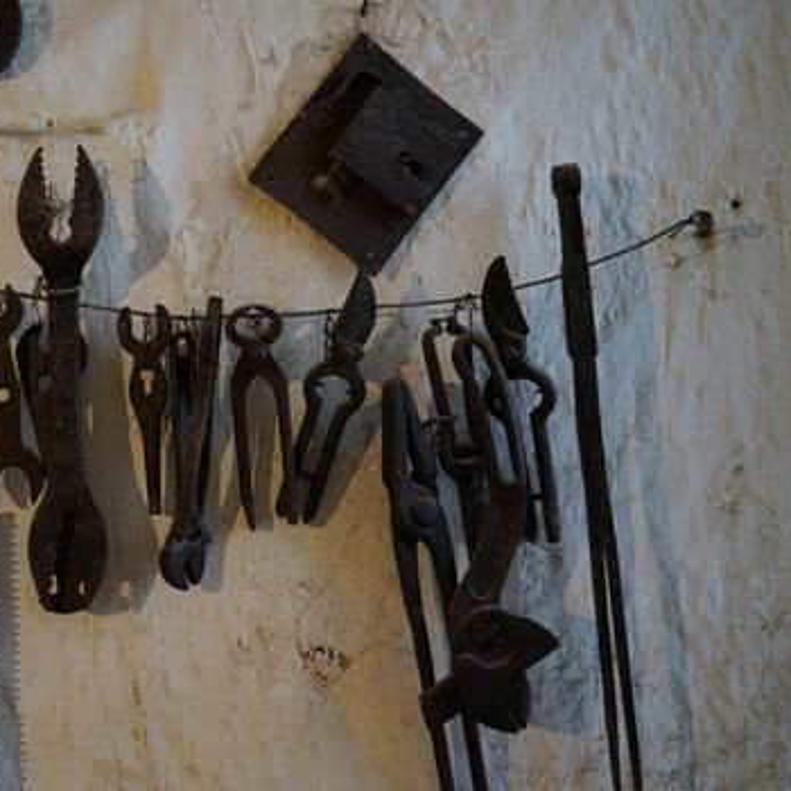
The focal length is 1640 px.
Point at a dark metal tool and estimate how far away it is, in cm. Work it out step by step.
Pixel: (64, 455)
Edges: (68, 609), (77, 148)
Apparent size = √((77 - 68)² + (609 - 148)²) = 461 px
Actual size ≈ 32.2 cm
Depth = focal length · actual size / apparent size = 1640 · 32.2 / 461 = 114.6 cm
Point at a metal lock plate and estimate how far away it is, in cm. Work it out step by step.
Pixel: (367, 154)
Edges: (315, 229), (419, 82)
Apparent size = √((419 - 315)² + (229 - 82)²) = 180 px
Actual size ≈ 13.0 cm
Depth = focal length · actual size / apparent size = 1640 · 13.0 / 180 = 118.4 cm
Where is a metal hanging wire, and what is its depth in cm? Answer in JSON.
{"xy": [39, 292], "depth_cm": 119.3}
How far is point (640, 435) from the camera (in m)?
1.18
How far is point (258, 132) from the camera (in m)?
1.21
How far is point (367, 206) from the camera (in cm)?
119.3
